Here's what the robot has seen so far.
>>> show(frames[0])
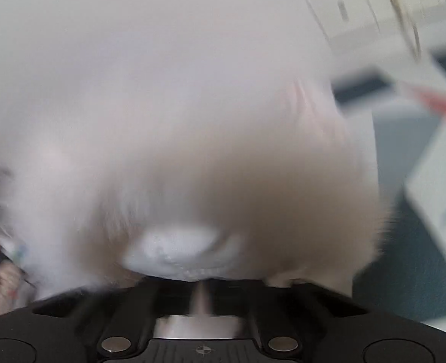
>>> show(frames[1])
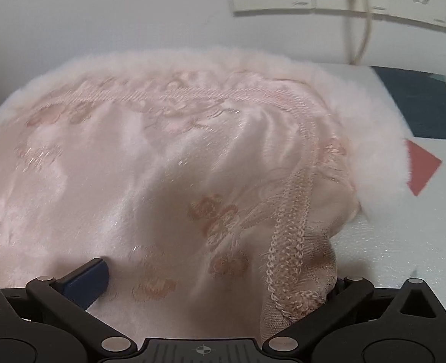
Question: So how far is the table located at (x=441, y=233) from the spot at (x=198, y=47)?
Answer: 11.9 inches

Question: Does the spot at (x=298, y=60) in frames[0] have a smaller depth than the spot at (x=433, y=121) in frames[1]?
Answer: nope

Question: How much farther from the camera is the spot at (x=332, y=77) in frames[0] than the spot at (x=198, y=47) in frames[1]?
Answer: 5.5 inches

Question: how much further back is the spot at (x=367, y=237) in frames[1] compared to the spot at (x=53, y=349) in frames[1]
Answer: 4.8 inches

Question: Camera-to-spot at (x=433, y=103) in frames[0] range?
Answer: 11.6 inches

